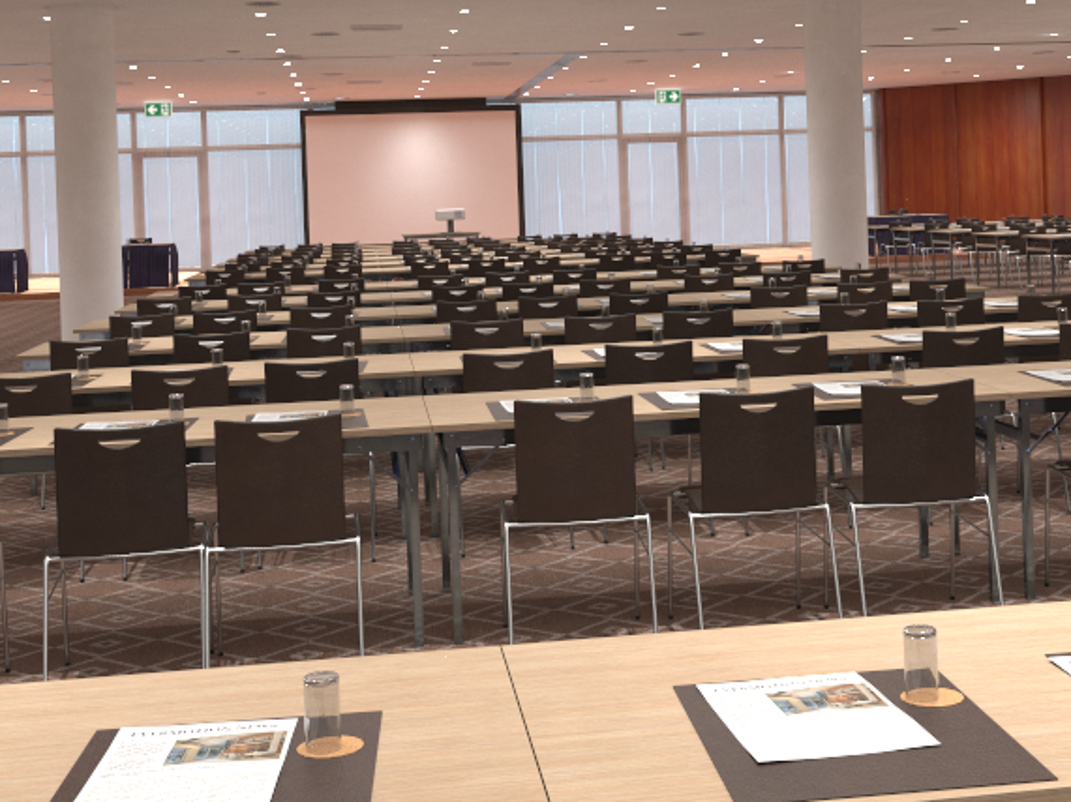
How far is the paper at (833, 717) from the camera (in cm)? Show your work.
Opposite edges: (697, 686), (938, 743)
Physical size: about 39.5 cm
Size in pixels = sqrt((938 - 697)^2 + (743 - 686)^2) = 248 px
Focal length: about 1660 px
Distance from the camera = focal length * physical size / size in pixels = 1660 * 39.5 / 248 = 264.4 cm
